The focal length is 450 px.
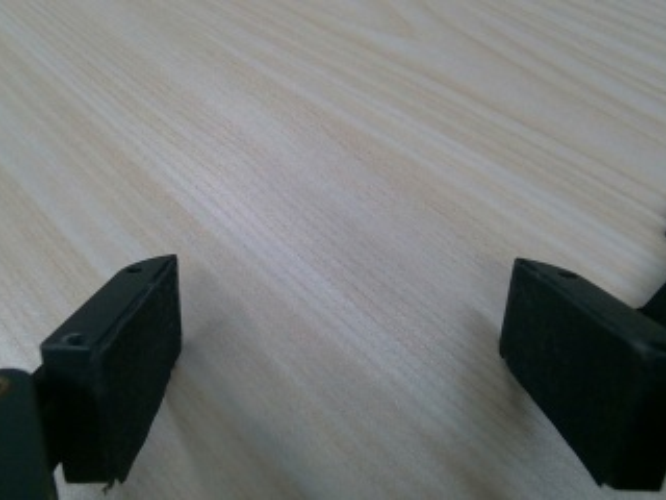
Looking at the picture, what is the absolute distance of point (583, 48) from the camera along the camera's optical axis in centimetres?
16.5

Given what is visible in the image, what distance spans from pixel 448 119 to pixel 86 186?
11.0 centimetres

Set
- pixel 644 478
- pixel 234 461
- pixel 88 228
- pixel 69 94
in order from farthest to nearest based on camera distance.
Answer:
1. pixel 69 94
2. pixel 88 228
3. pixel 234 461
4. pixel 644 478

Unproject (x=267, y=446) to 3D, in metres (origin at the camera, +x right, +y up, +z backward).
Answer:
(-0.014, -0.041, -0.094)

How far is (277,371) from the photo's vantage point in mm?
101

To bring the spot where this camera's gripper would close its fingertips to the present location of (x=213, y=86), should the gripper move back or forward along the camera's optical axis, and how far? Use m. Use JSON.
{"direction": "forward", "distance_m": 0.032}

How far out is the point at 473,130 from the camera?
142mm

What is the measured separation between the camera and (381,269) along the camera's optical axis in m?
0.12

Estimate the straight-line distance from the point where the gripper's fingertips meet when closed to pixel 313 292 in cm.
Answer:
0.6

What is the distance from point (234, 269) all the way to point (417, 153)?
64 millimetres

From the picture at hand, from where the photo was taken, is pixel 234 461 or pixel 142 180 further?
pixel 142 180

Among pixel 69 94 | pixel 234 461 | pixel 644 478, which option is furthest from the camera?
pixel 69 94

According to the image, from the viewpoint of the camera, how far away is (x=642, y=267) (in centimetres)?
12.2

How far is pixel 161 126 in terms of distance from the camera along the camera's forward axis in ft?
0.44

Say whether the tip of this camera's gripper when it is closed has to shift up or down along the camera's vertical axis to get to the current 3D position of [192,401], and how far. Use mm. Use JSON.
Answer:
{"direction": "down", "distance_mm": 27}

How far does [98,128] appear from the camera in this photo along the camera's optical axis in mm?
133

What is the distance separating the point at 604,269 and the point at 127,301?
0.374 ft

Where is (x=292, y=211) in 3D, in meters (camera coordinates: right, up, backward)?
(-0.011, 0.010, -0.123)

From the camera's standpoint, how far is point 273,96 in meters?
0.14

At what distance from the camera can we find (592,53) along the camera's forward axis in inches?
6.48

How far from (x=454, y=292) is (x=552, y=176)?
5.0 centimetres

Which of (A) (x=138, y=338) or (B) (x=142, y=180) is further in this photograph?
(B) (x=142, y=180)

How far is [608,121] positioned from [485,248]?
0.07 m

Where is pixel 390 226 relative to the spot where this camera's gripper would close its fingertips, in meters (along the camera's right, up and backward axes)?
(0.015, 0.013, -0.010)

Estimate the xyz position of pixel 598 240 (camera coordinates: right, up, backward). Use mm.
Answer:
(70, 2, -125)

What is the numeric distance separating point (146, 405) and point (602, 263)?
4.47 inches

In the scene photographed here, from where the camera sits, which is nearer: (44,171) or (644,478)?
(644,478)
